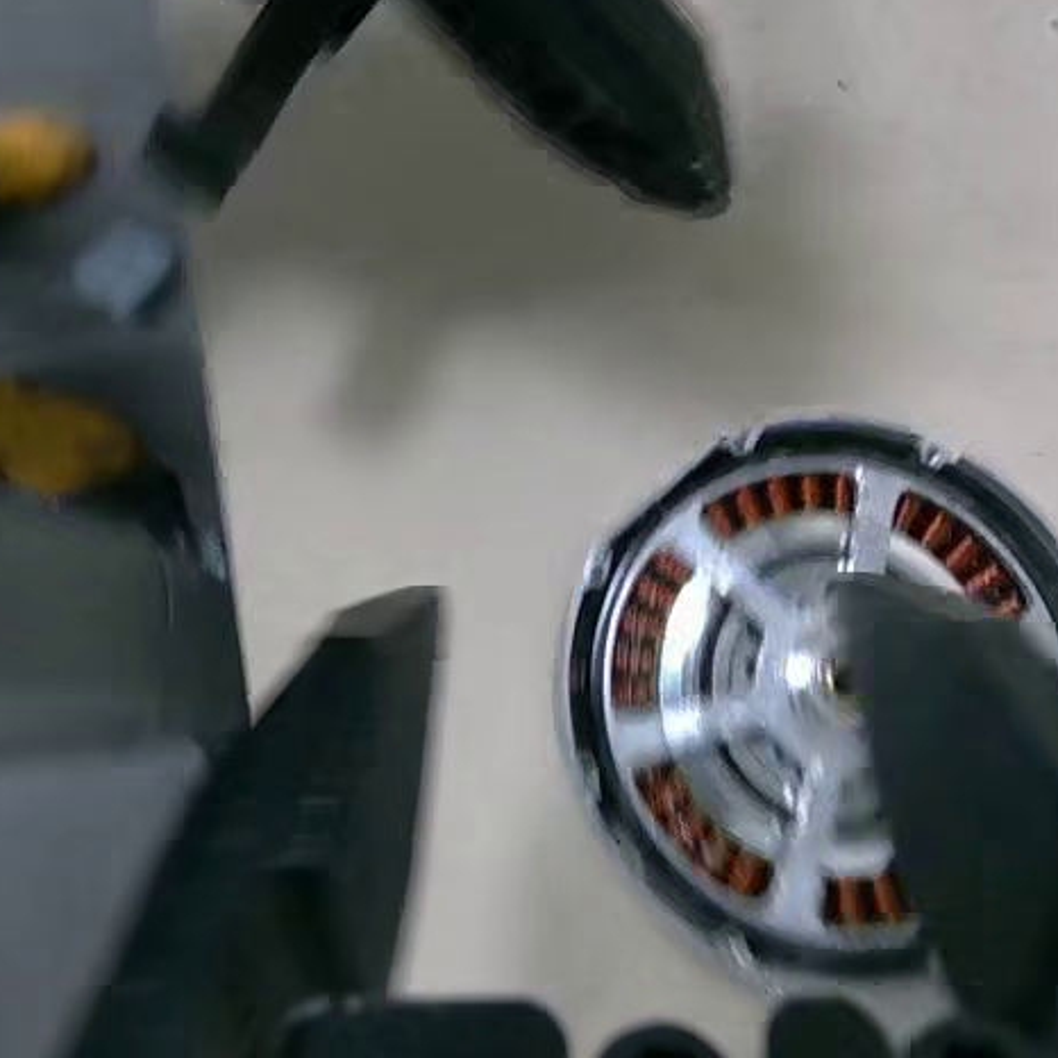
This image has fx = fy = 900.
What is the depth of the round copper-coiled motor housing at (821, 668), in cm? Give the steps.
Real size ≈ 9.8 cm
Edge pixels: (652, 893), (975, 465)
Size in the image = √((975 - 652)² + (893 - 465)²) = 536 px
Distance = focal length × real size / size in the image = 900 × 9.8 / 536 = 16.5 cm
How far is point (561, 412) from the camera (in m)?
0.184
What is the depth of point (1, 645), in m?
0.268
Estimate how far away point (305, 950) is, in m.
0.065
